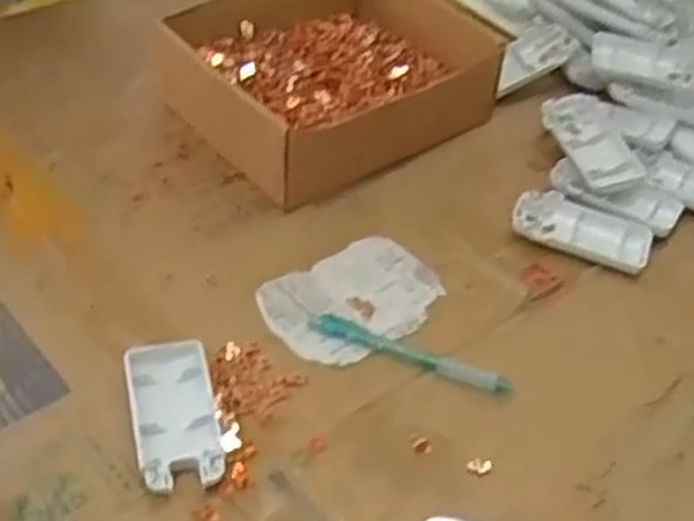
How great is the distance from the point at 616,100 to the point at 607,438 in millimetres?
308

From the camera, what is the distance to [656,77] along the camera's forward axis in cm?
75.1

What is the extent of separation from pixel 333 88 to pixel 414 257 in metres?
0.18

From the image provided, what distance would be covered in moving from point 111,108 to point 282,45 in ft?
0.47

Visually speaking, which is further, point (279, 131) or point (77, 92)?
point (77, 92)

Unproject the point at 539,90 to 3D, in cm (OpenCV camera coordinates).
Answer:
(16.0, -14.1, 77.1)

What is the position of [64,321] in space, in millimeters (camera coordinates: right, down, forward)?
(-170, 36, 552)

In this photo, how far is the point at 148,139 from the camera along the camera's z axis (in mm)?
688

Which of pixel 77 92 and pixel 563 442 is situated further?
pixel 77 92

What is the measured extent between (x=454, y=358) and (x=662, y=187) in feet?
0.77

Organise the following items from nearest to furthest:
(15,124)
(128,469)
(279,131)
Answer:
1. (128,469)
2. (279,131)
3. (15,124)

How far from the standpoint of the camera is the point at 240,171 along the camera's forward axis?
2.203 ft

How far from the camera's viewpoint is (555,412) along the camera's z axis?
21.29 inches

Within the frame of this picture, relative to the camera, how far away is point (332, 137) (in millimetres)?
619

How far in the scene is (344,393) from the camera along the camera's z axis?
0.53m

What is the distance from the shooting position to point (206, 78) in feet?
2.10

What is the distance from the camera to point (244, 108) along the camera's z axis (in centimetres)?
61.8

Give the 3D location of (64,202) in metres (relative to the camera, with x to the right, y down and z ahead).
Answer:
(-0.192, -0.039, 0.625)

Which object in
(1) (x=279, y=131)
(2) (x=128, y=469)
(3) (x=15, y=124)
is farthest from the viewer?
(3) (x=15, y=124)

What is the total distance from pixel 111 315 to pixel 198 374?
0.241 ft

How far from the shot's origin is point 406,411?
52.8 cm

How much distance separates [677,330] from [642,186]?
12.7 centimetres
